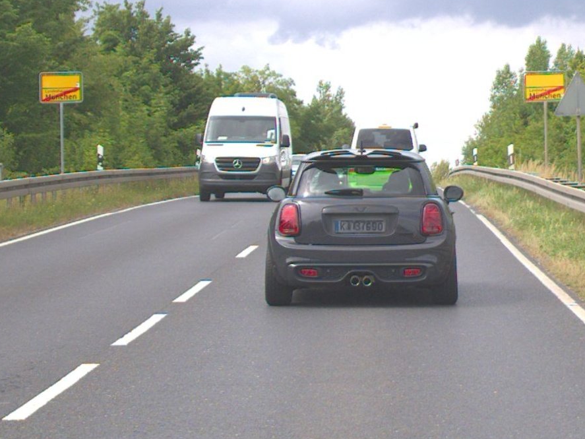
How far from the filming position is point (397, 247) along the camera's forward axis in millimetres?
19623

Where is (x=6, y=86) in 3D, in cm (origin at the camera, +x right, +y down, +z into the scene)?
(-720, -333, 5734)

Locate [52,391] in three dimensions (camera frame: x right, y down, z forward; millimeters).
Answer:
(-1445, 1028, 13778)

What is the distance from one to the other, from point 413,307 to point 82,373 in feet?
20.1

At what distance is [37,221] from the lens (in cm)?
3648

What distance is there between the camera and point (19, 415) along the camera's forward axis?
40.9 ft

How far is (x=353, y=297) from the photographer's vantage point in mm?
21630

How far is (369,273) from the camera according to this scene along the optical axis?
19.6 m

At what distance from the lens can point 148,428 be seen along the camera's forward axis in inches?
466

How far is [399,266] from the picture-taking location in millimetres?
19488

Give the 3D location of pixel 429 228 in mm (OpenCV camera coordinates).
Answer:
(1180, 80, 19572)

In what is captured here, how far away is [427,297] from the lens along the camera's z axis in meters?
21.7

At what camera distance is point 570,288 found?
895 inches
